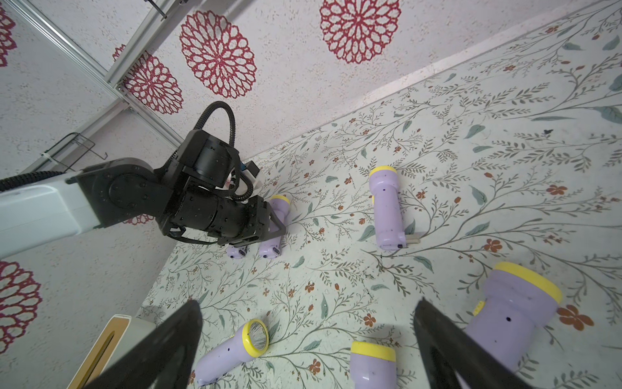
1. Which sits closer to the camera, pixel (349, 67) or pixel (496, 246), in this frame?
Pixel (496, 246).
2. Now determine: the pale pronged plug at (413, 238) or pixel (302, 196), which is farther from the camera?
Pixel (302, 196).
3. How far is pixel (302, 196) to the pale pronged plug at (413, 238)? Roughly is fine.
10 inches.
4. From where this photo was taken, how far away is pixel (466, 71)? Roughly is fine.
17 inches.
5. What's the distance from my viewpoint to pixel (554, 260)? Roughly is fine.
8 inches.
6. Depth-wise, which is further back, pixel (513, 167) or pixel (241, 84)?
Pixel (241, 84).
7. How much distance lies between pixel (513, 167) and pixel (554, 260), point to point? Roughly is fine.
5 inches.
